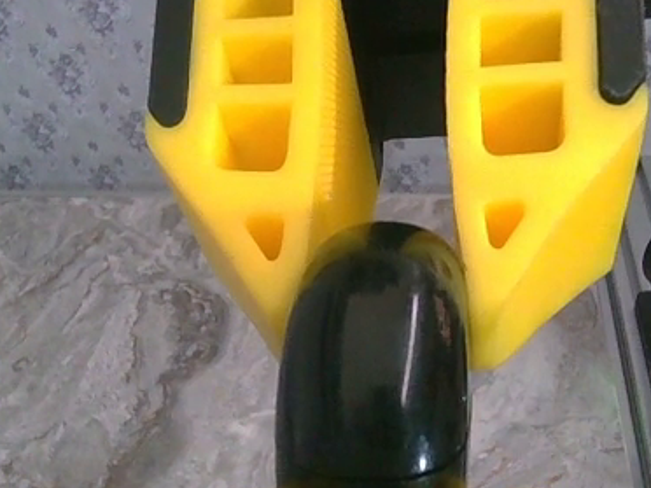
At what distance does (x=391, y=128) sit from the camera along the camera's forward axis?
0.158 meters

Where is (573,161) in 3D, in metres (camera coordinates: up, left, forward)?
(0.010, -0.031, 0.083)

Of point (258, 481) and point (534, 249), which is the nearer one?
point (534, 249)

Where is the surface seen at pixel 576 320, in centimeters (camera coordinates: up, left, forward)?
(-5.8, -18.8, 50.0)

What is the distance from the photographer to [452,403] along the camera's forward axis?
0.069 m

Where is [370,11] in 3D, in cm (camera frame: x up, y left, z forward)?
(4.6, -0.9, 13.9)

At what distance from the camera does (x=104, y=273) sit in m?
0.619

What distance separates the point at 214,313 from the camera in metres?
0.556

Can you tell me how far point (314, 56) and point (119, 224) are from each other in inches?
24.26

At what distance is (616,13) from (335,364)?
60mm

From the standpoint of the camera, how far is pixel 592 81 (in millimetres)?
86

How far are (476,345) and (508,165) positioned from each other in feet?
0.076

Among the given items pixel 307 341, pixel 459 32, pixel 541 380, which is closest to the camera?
pixel 307 341

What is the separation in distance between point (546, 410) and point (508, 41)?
388mm

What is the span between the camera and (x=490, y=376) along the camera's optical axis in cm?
46.8

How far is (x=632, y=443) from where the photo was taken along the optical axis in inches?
16.12

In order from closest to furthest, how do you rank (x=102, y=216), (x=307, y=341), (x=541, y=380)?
(x=307, y=341), (x=541, y=380), (x=102, y=216)

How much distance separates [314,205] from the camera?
0.295 feet

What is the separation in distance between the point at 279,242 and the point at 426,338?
31mm

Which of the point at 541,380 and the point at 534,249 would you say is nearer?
the point at 534,249

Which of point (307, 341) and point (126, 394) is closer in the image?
point (307, 341)

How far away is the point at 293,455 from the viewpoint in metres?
0.069

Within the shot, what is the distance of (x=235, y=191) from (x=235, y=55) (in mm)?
22
